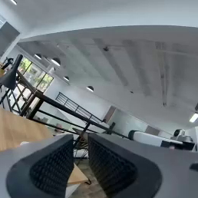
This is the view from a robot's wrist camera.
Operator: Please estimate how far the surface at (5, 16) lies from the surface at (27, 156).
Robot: 6119 millimetres
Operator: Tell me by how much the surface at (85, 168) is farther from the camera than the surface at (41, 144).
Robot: 2536 millimetres
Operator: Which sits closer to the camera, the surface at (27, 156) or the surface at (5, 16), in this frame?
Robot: the surface at (27, 156)
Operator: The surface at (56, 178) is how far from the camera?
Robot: 82 millimetres
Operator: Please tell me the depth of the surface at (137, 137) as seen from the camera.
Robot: 236 millimetres
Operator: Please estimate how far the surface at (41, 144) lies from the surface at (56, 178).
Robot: 30 millimetres
